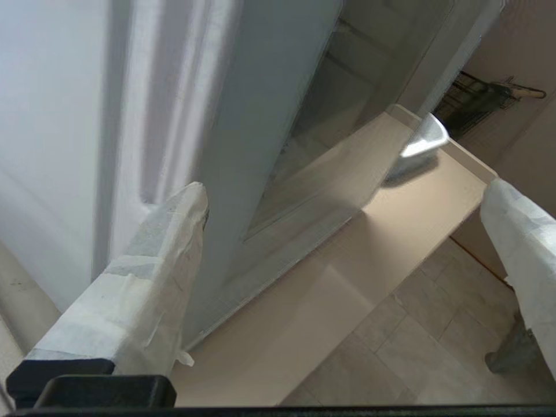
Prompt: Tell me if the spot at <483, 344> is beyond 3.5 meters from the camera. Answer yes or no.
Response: no

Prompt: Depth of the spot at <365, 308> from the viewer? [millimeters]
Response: approximately 421 millimeters

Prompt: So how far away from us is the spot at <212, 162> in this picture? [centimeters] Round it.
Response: approximately 16 centimeters

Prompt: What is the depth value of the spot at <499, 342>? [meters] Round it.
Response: approximately 1.86 meters

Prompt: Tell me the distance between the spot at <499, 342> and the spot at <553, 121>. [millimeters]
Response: approximately 1132 millimeters

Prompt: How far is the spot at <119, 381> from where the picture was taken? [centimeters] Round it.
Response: approximately 7 centimeters

